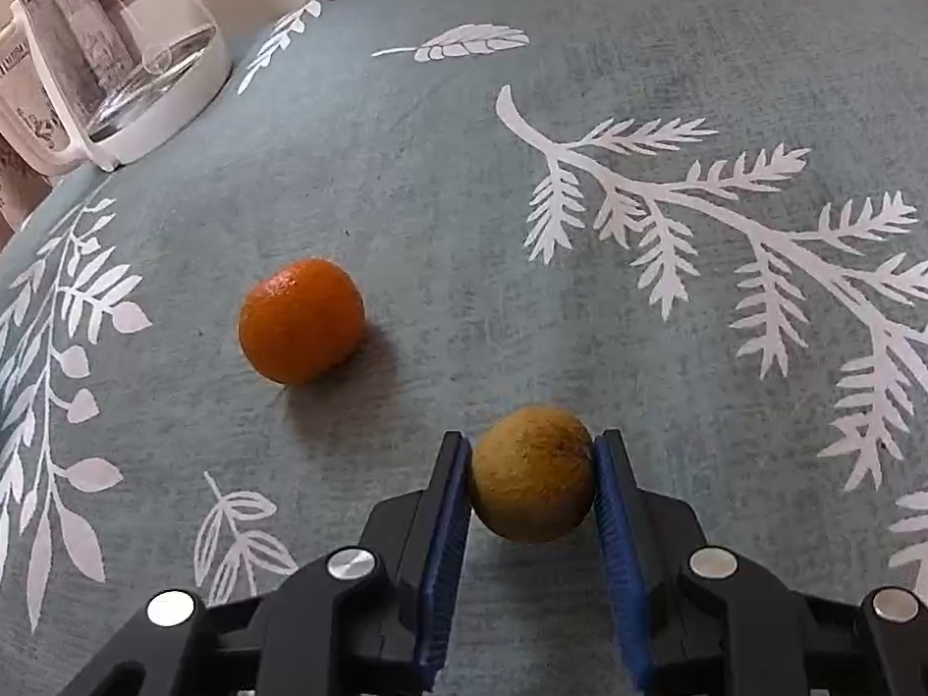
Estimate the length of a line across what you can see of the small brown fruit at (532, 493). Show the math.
Physical span ≈ 2.7 cm
Edges: (532, 406), (532, 542)
Span in pixels = 542 − 406 = 136 px
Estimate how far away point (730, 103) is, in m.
0.21
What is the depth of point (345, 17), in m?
0.41
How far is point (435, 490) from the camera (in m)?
0.10
